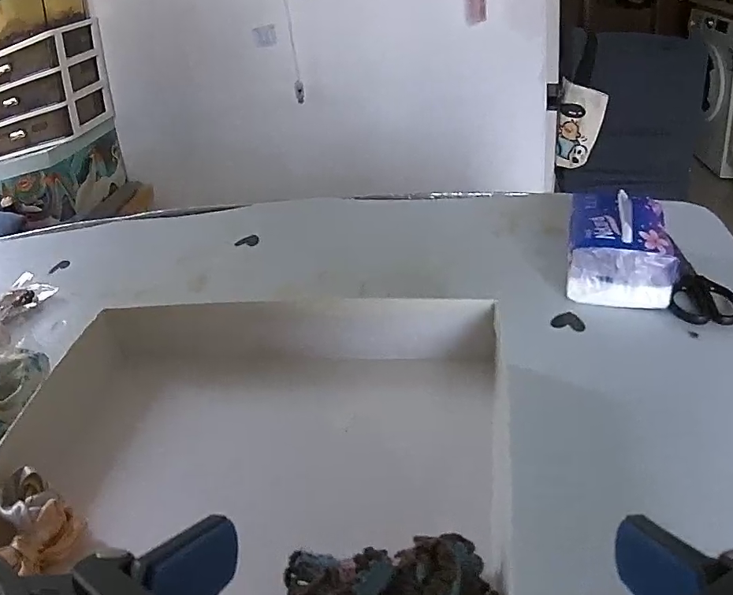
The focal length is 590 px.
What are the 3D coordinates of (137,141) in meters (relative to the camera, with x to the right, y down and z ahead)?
(-0.656, -0.457, 1.552)

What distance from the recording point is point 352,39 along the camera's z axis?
133.2cm

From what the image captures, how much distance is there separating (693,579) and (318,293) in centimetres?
46.1

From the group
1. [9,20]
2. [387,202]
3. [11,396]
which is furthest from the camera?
[9,20]

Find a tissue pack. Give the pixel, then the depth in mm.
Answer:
(620, 262), 436 mm

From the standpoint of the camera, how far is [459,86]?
135.6 cm

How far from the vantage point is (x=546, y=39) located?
49.33 inches

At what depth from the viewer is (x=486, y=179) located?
1484mm

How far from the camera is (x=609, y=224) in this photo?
17.89 inches

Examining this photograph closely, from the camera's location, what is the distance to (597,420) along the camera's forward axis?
35.3cm

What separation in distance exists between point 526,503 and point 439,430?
0.08 m

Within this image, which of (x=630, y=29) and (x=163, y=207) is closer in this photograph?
(x=163, y=207)

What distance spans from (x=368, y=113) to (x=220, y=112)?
395 mm

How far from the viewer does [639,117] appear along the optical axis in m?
1.35

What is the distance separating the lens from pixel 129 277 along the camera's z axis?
0.61 m

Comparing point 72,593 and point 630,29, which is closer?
point 72,593

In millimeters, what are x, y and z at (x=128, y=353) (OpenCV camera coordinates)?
(-205, 42, 472)

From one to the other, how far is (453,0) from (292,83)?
445 mm
